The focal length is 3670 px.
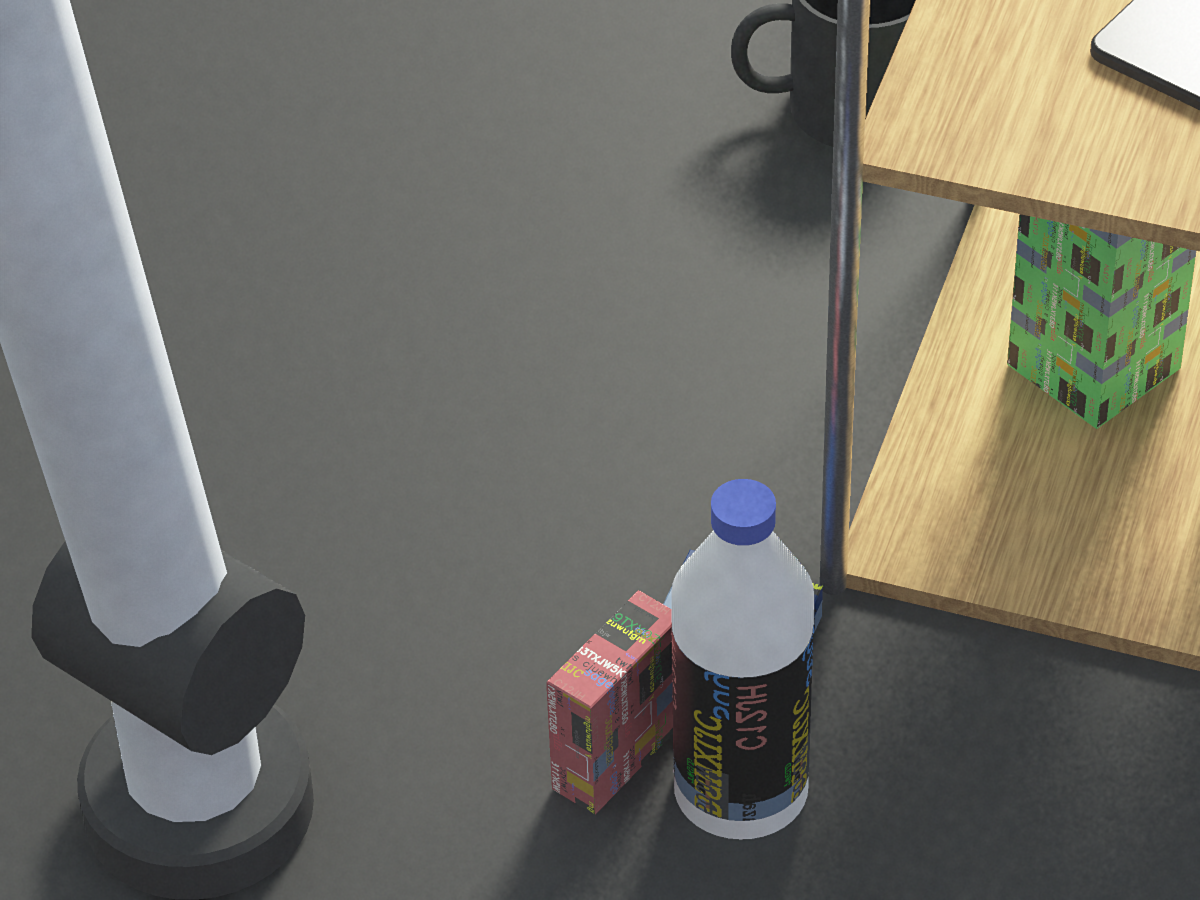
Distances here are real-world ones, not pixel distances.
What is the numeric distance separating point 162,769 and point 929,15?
0.522 meters

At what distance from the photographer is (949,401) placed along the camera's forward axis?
2017mm

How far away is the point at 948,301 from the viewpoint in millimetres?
2070

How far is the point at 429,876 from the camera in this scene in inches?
71.61

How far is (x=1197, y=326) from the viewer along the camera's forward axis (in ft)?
6.731

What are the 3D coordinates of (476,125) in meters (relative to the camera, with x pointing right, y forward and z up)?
(-0.074, 2.197, 0.194)

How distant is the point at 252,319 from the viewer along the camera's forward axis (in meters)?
2.089

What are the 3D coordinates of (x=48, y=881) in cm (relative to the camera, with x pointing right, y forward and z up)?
(-27.4, 182.2, -21.4)

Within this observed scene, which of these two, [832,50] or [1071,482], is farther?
[832,50]

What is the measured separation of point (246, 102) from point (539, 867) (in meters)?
0.603

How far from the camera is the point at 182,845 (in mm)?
1792

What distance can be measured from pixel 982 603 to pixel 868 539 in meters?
0.073

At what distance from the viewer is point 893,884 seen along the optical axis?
1809 mm

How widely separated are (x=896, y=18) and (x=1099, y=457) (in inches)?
13.71

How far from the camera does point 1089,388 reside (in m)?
1.984

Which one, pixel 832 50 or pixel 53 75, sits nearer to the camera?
pixel 53 75

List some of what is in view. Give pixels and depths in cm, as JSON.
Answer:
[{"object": "box", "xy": [612, 704], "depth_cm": 179.8}]

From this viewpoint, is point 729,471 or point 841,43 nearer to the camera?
point 841,43
